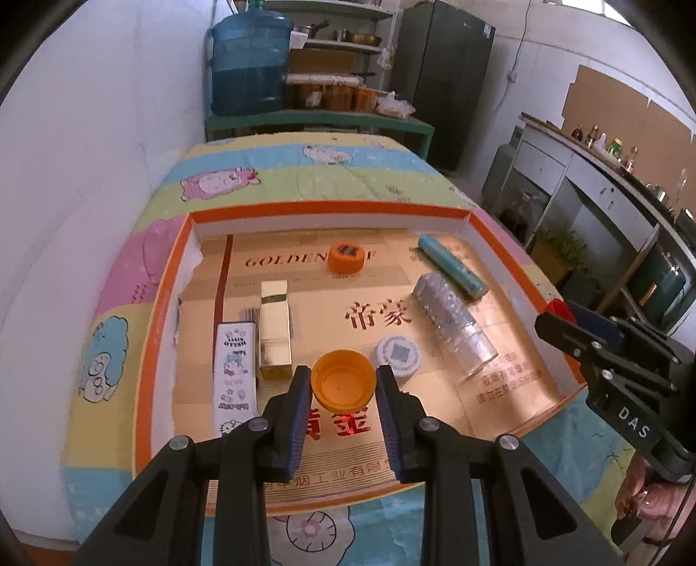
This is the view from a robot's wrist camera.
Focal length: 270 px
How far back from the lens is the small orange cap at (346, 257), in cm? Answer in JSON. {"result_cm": 21.0}
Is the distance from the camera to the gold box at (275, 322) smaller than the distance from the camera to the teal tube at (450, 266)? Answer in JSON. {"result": true}
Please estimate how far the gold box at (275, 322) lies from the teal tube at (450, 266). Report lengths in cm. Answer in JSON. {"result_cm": 16.2}
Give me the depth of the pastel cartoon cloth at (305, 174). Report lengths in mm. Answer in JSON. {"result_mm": 350}
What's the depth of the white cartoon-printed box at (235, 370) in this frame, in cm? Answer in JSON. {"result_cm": 13.7}
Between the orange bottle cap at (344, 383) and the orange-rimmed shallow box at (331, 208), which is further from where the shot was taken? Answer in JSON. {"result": "orange-rimmed shallow box"}
